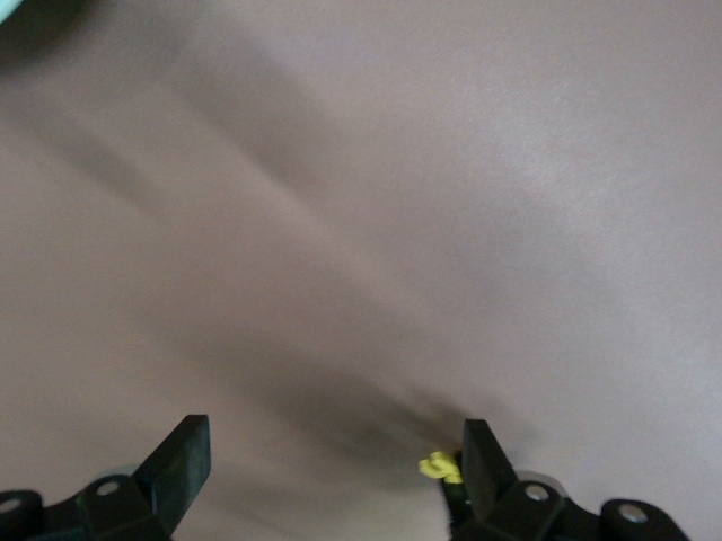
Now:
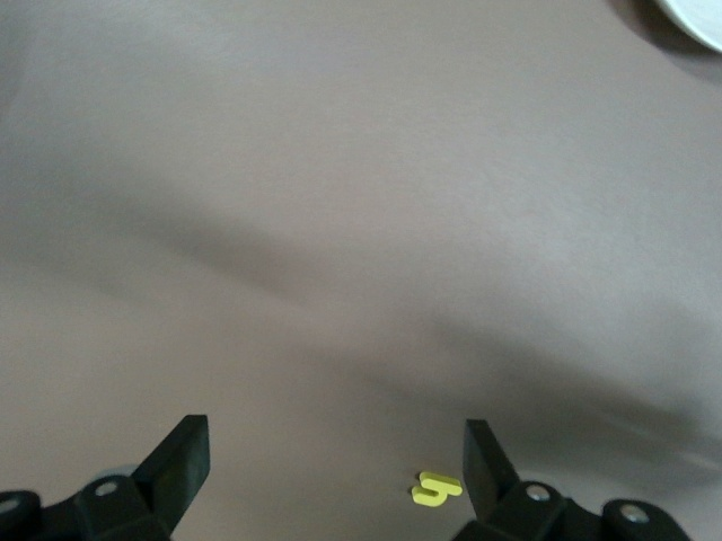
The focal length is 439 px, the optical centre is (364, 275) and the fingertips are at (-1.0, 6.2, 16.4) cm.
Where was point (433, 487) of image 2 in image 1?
[435, 463]
